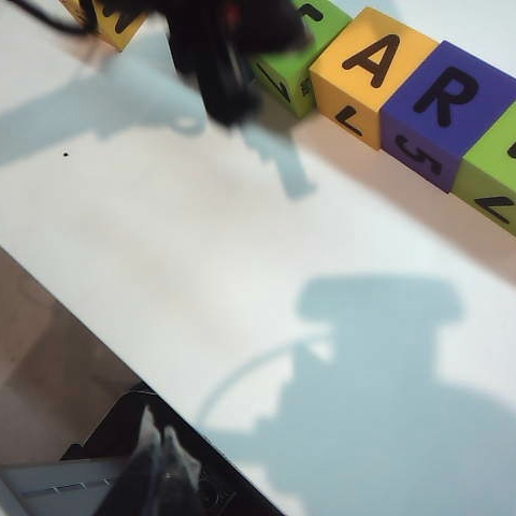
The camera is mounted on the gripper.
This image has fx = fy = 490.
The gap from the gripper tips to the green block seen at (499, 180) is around 8.7 in.
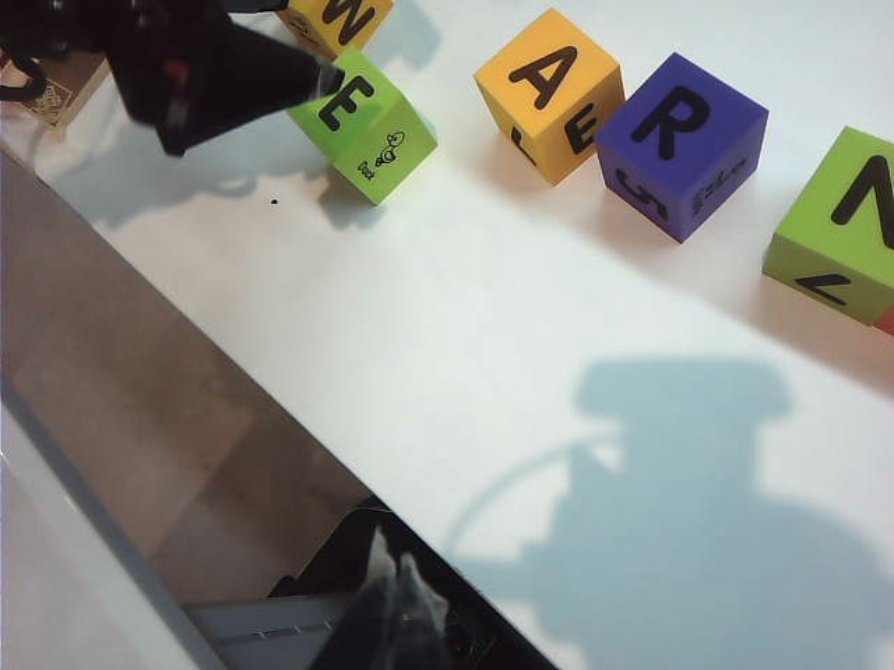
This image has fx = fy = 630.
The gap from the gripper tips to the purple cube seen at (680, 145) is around 9.1 in.
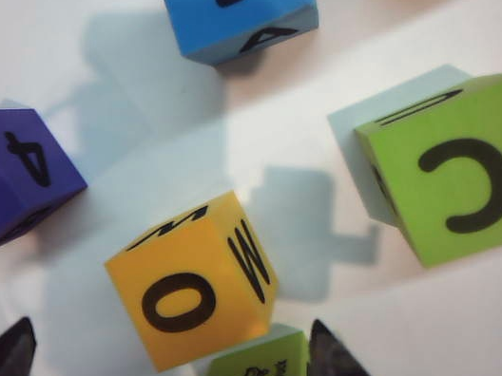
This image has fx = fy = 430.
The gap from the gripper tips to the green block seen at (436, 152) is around 4.0 in.
